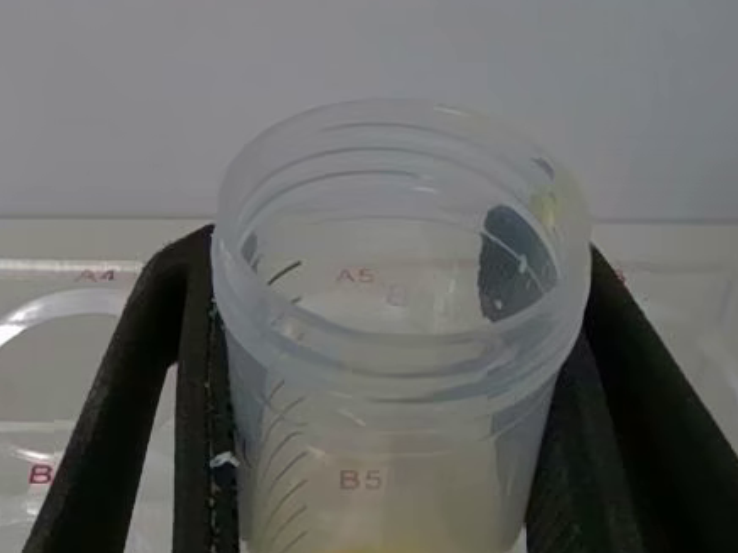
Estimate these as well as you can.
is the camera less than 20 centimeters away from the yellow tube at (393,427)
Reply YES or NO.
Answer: YES
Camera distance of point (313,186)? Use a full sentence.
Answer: From the viewpoint of this photo, point (313,186) is 13.5 centimeters away.
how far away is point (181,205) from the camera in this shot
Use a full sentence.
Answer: From where the picture was taken, point (181,205) is about 27.8 centimeters away.
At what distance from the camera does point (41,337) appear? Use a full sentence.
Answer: The z-distance from the camera to point (41,337) is 24.0 centimeters.
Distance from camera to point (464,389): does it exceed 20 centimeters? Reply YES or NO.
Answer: NO
